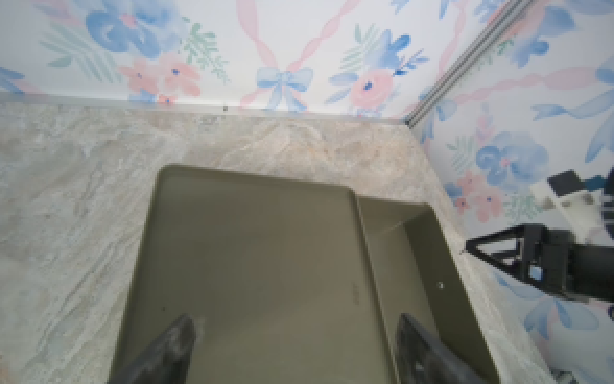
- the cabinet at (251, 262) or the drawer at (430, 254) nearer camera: the cabinet
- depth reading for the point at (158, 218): 175 millimeters
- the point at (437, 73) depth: 694 millimeters
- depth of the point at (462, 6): 541 millimeters
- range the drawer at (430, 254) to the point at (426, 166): 469 millimeters
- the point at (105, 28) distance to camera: 362 millimeters
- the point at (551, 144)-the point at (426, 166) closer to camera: the point at (551, 144)
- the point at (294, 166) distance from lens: 520 millimeters
